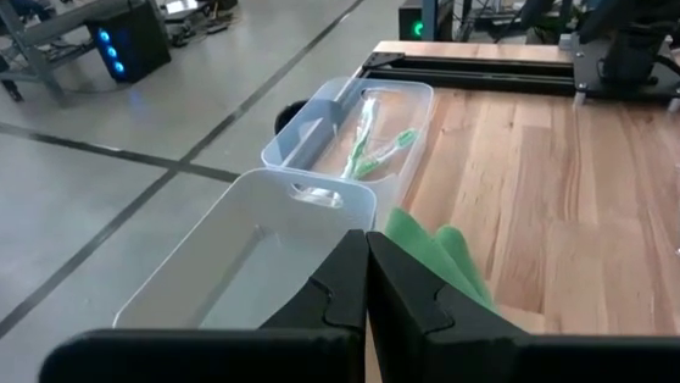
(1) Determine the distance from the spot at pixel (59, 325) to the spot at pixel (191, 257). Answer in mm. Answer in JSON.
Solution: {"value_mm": 1482}
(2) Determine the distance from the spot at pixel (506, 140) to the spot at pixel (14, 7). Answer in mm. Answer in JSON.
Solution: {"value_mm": 3505}
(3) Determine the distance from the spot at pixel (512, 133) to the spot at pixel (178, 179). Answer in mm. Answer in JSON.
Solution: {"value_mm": 1880}
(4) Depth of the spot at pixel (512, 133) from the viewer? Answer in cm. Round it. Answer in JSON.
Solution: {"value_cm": 52}
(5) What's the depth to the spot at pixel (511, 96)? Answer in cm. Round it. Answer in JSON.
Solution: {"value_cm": 59}
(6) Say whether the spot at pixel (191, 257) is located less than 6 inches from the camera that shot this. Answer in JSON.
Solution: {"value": false}
